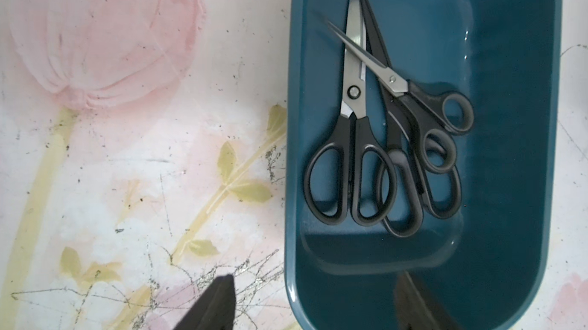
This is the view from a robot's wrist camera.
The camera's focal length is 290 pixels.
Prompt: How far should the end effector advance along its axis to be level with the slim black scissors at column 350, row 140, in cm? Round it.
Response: 13 cm.

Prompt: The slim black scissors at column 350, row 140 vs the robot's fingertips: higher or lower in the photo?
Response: Higher.

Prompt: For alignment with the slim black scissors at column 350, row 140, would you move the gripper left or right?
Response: Right.

